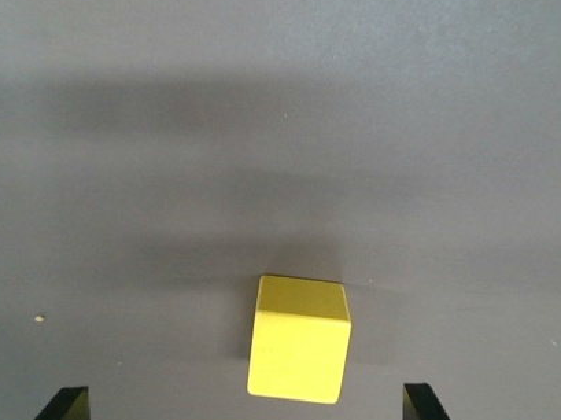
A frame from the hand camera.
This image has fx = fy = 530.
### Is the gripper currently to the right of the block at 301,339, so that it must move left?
no

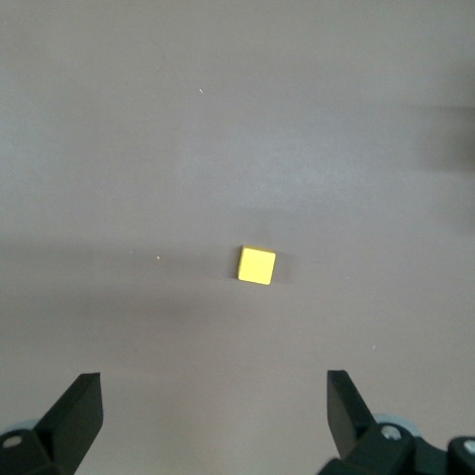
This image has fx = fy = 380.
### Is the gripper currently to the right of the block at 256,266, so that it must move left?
no

